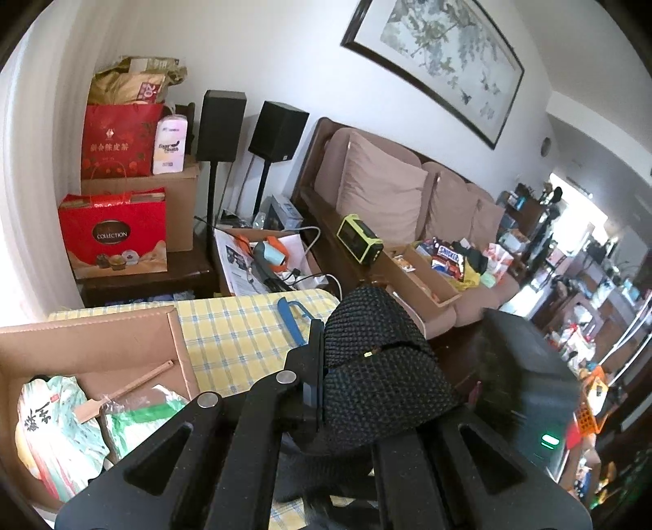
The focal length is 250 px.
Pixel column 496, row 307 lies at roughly 1346 millimetres from the camera.
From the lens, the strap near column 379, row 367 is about 70 millimetres away.
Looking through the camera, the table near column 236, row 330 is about 405 millimetres away.
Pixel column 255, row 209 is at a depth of 1111 millimetres.
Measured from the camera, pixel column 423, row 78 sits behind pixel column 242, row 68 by 323 millimetres.
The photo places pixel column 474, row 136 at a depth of 1522 millimetres.
